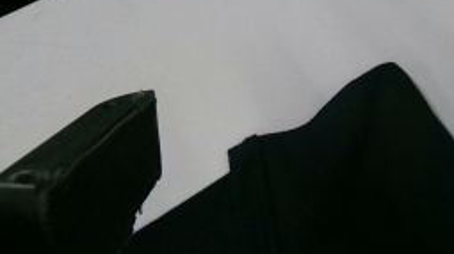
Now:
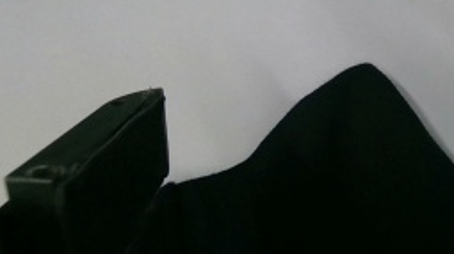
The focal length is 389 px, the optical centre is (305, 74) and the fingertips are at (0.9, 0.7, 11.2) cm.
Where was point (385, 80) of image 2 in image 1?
[406, 78]
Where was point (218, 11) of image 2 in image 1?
[277, 20]
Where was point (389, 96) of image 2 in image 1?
[409, 92]
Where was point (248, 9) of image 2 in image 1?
[300, 20]
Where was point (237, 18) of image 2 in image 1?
[292, 26]
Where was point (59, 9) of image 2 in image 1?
[155, 12]
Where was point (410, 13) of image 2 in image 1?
[423, 29]
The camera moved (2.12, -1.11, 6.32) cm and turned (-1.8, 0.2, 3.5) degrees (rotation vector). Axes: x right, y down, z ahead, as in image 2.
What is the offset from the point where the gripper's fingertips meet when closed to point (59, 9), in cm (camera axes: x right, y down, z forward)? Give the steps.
Match in image 1: (155, 12)
Lens distortion: small
Corrected for the turn = (155, 12) rotated by (1.8, -0.2, -3.5) degrees = (149, 9)
Parallax in x = 149 - 59 = 90 px
Pixels from centre = 149 - 305 = -156 px
Depth = (focal length * move right - pixels from centre * move ahead) / parallax = (389 * 2.12 - (-156) * 6.32) / 90 = (824.68 - (-985.92)) / 90 = 1810.6 / 90 = 20.1 cm
Right of the camera ~ -12.9 cm
Down from the camera ~ -3.4 cm
From the fingertips = (right, down, depth) - fingertips = (-12.9, -3.4, 20.1) - (0.9, 0.7, 11.2) = (-13.8, -4.1, 8.9) cm
If I closed now, would that point be between the fingertips? no
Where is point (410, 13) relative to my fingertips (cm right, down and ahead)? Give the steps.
Match in image 1: (423, 29)
Lens distortion: small
Corrected for the turn = (423, 29) rotated by (1.8, -0.2, -3.5) degrees = (419, 10)
Parallax in x = 419 - 410 = 9 px, too small to triangulate
Depth ~ 16.0 cm
Right of the camera = (x - centre x) * depth / focal length = (410 - 305) * 16.0 / 389 = 4.3 cm
Down from the camera = (y - centre y) * depth / focal length = (13 - 74) * 16.0 / 389 = -2.5 cm
From the fingertips = (right, down, depth) - fingertips = (4.3, -2.5, 16.0) - (0.9, 0.7, 11.2) = (3.4, -3.2, 4.8) cm
If I closed now, would that point be between the fingertips? no
